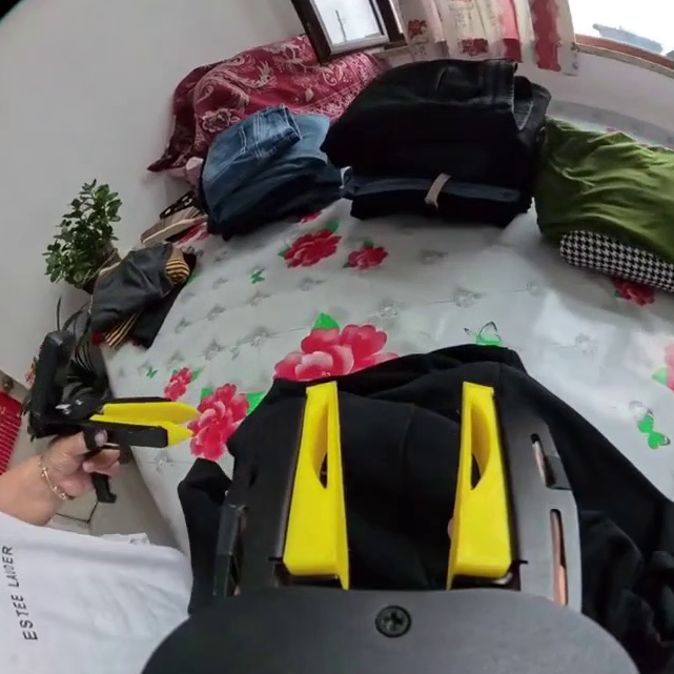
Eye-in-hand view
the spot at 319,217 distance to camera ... 84.0 centimeters.
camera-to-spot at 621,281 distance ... 37.0 centimeters.
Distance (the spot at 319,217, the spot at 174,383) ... 58.4 centimeters.
